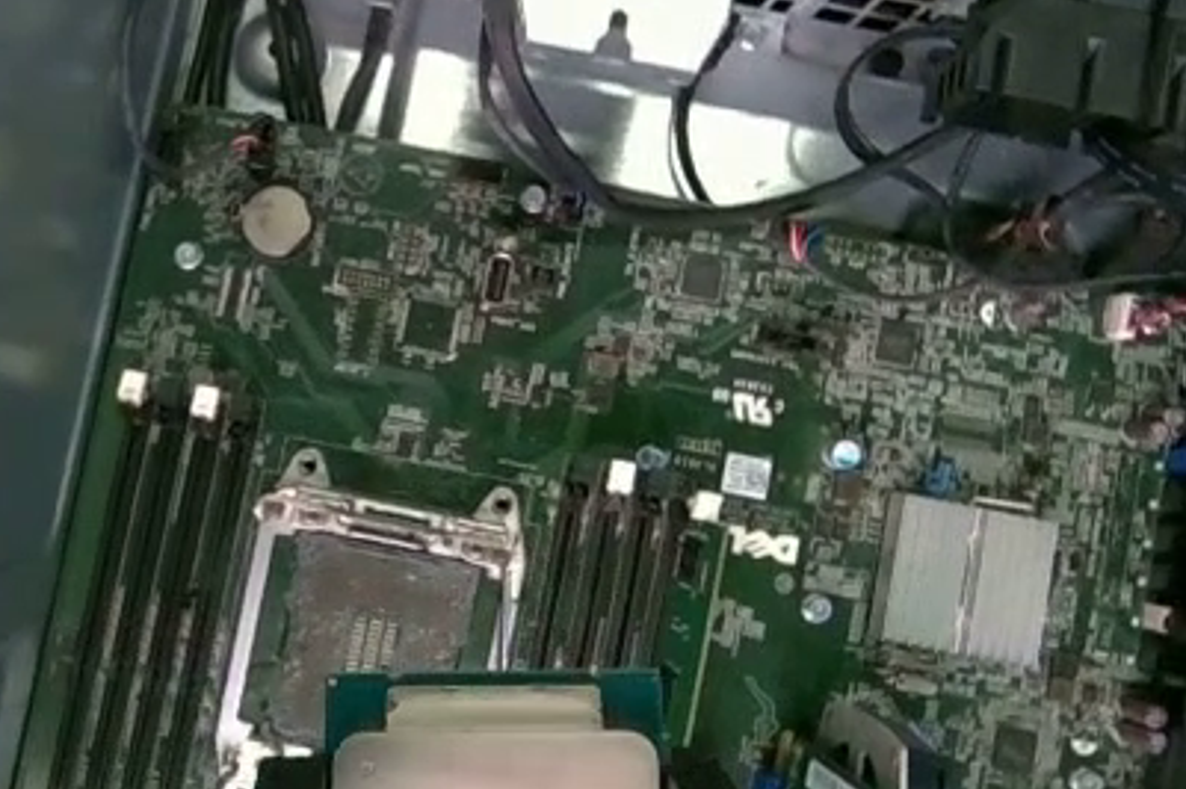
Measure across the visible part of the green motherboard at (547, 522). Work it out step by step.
Real size ≈ 30.6 cm
Edges: (74, 506), (1153, 544)
Apparent size = √((1153 − 74)² + (544 − 506)²) = 1080 px
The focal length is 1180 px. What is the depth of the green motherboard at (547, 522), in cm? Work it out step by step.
Depth = focal length × real size ÷ apparent size = 1180 × 30.6 ÷ 1080 = 33.4 cm
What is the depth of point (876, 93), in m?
0.357
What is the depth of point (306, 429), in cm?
33.4
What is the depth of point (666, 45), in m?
0.260
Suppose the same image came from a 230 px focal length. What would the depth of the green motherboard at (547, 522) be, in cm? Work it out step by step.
Depth = focal length × real size ÷ apparent size = 230 × 30.6 ÷ 1080 = 6.5 cm
